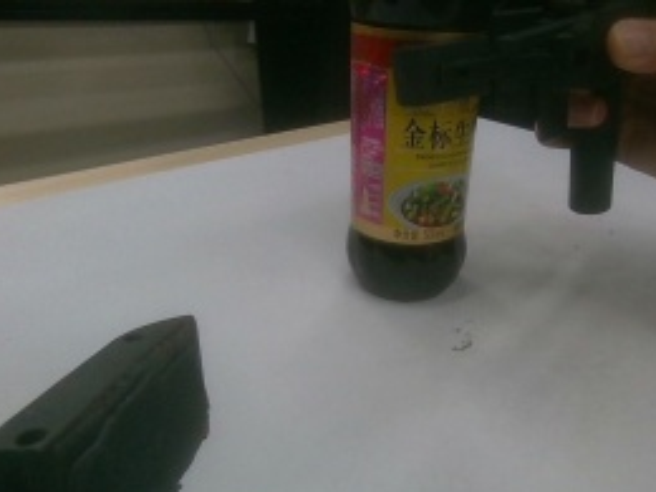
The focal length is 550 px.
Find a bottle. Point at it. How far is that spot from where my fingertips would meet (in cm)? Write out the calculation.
Where the fingertips would meet: pixel (448, 334), depth: about 11.2 cm
Bottle: pixel (412, 142), depth: about 24.8 cm
Ahead = object depth - fingertip depth = 24.8 - 11.2 = 13.6 cm
Right of the fingertips: about -0.3 cm
Down from the fingertips: about -7.9 cm
Distance = sqrt(ahead^2 + right^2 + down^2) = sqrt(13.6^2 + (-0.3)^2 + (-7.9)^2) = 15.7 cm
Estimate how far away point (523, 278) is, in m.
0.328
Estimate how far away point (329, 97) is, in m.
1.377
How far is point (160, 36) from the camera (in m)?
1.480
